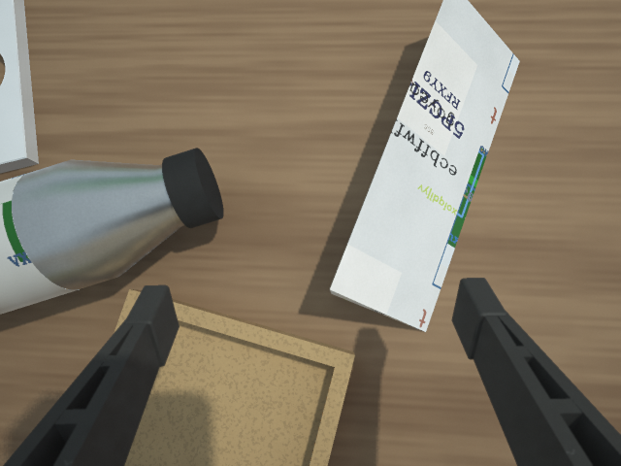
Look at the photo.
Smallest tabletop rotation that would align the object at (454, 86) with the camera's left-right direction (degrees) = 68
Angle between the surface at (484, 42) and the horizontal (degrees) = 38
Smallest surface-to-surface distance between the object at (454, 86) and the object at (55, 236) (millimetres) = 52
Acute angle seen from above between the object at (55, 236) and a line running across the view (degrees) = 17
